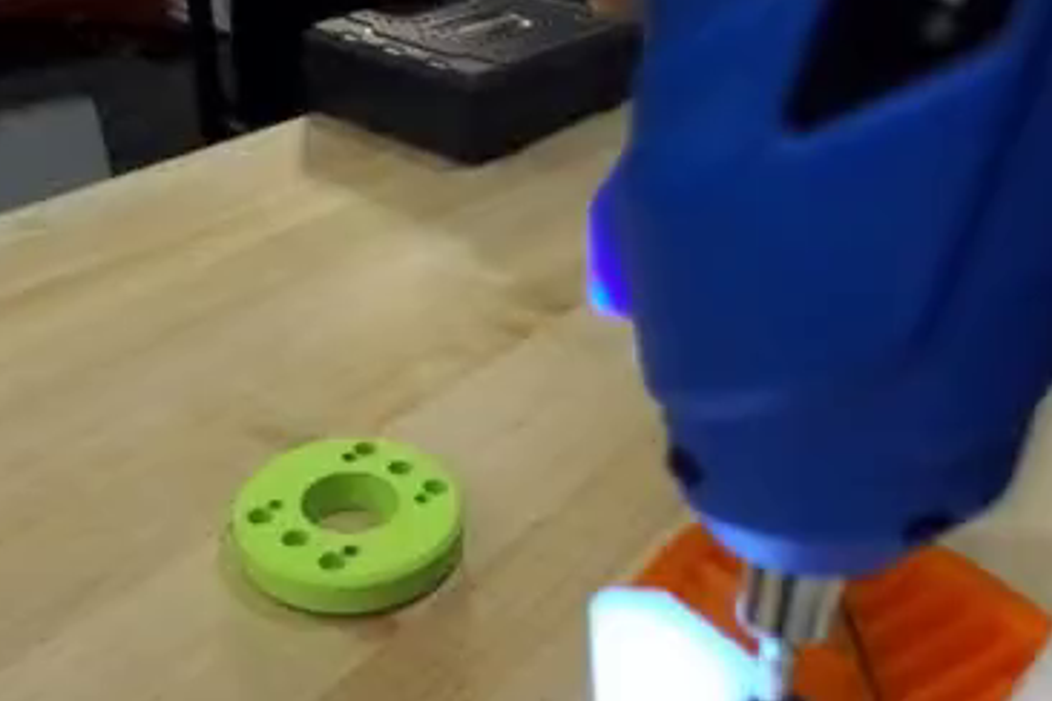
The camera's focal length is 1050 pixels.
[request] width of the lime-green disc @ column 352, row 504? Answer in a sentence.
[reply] It measures about 8.6 centimeters.
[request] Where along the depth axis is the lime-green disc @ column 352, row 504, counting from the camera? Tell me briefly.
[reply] Looks like 42.9 centimeters.
